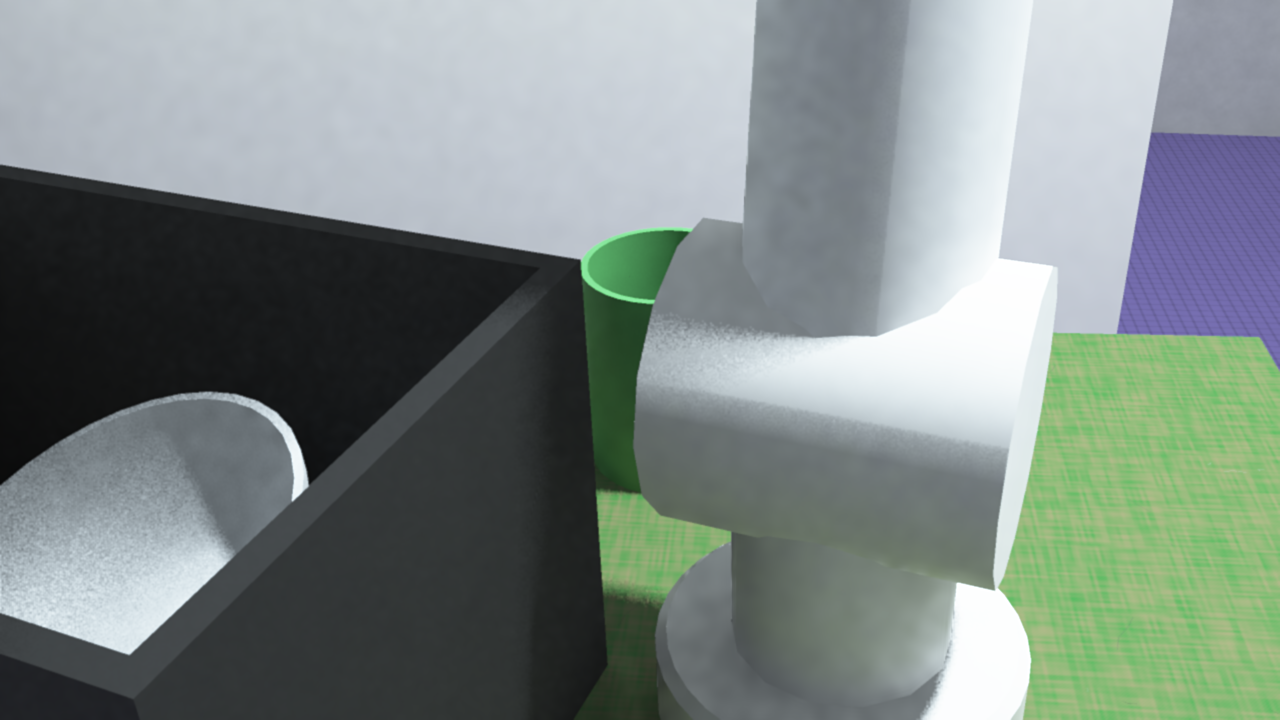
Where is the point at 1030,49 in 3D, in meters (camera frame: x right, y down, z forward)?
(0.273, -0.217, 0.929)

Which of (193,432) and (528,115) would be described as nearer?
(193,432)

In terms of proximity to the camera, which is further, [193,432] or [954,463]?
[193,432]

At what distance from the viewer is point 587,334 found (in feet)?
1.886

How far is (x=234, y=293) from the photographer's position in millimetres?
468

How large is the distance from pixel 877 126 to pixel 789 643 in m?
0.172

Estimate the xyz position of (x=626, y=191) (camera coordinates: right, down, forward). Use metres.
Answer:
(-0.010, -0.129, 1.018)

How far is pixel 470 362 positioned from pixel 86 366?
0.774ft

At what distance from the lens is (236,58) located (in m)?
0.997

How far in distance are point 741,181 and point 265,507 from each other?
0.635m

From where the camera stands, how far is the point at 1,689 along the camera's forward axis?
10.85 inches

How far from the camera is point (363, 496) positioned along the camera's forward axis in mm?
320

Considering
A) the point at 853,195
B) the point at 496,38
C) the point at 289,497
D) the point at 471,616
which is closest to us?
the point at 853,195

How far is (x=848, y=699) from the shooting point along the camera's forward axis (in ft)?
1.405

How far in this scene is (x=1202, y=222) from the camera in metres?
2.735

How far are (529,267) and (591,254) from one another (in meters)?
0.172

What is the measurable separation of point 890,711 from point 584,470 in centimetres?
12.6

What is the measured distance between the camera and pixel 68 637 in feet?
0.891

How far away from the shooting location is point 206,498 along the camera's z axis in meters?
0.443

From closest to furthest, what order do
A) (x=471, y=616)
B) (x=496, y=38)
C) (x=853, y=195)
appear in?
1. (x=853, y=195)
2. (x=471, y=616)
3. (x=496, y=38)

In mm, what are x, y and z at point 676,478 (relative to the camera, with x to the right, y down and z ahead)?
(11, 35, 395)

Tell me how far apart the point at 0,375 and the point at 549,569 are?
0.269 meters

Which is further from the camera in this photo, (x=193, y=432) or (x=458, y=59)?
(x=458, y=59)
